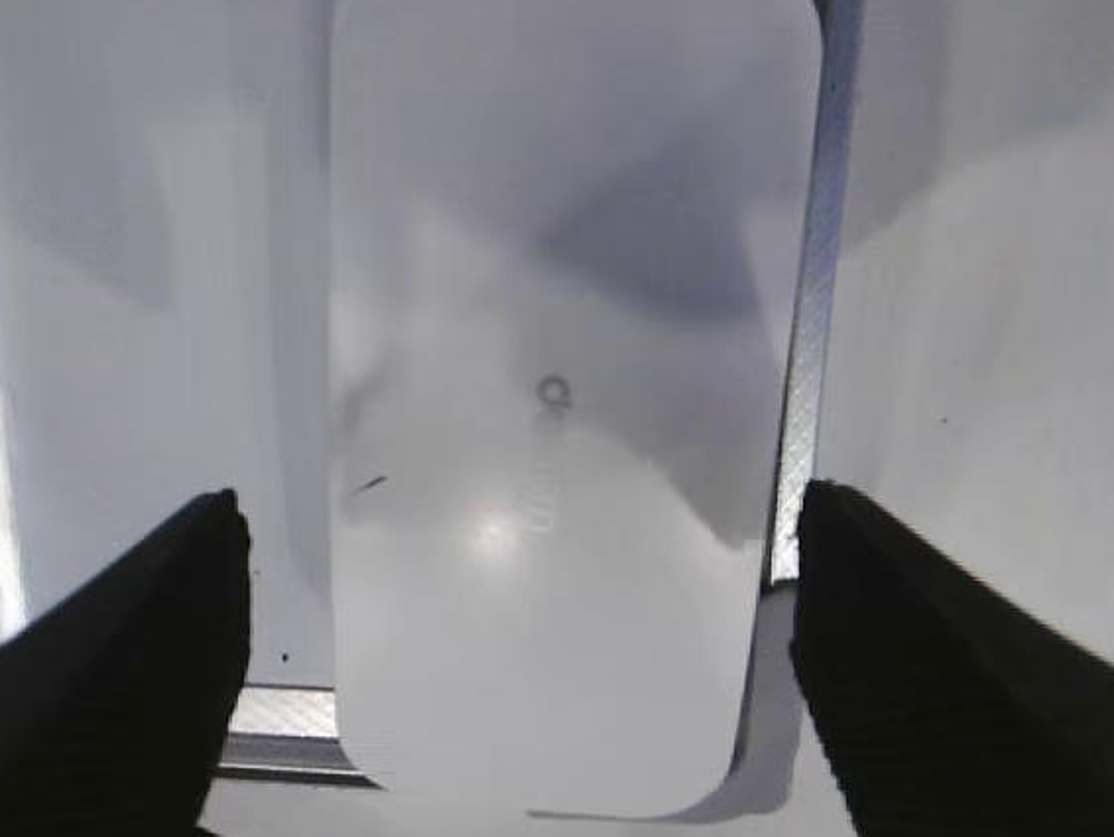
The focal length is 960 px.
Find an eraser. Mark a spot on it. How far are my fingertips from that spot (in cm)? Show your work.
Where the fingertips would meet: at (516, 548), depth ≈ 12.1 cm
Eraser: at (561, 363), depth ≈ 13.1 cm
Forward = object depth - fingertip depth = 13.1 - 12.1 = 1.0 cm
Right of the fingertips ≈ 0.6 cm
Down from the fingertips ≈ -2.3 cm
Distance = √(forward² + right² + down²) = √(1.0² + 0.6² + (-2.3)²) = 2.6 cm
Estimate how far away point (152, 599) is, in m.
0.091
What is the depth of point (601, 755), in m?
0.151
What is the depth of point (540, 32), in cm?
12.5
